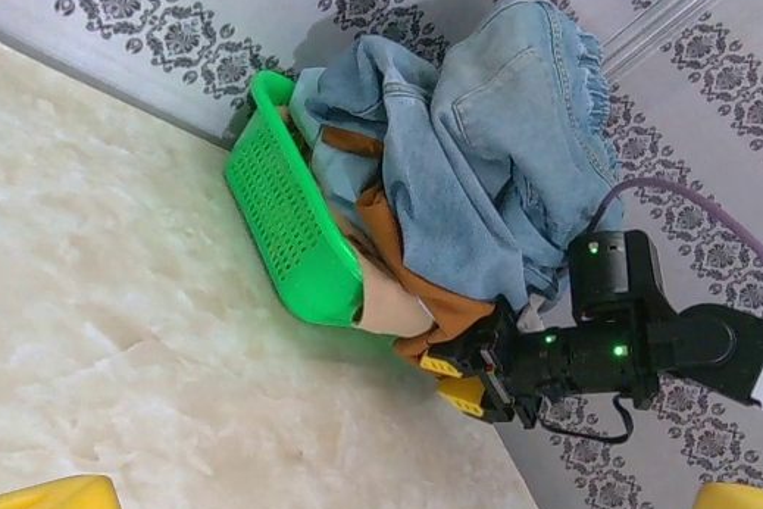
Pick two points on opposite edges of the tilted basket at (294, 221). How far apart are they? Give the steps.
Actual size ≈ 20.2 cm
Opposite edges: (252, 114), (330, 325)
Size in the image = √((330 - 252)² + (325 - 114)²) = 225 px
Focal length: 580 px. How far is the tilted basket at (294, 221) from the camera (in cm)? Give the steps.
Depth = focal length × actual size / size in the image = 580 × 20.2 / 225 = 52.1 cm
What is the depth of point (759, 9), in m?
0.70
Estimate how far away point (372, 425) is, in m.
0.52
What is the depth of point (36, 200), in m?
0.36
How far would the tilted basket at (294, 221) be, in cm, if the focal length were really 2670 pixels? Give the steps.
Depth = focal length × actual size / size in the image = 2670 × 20.2 / 225 = 239.7 cm
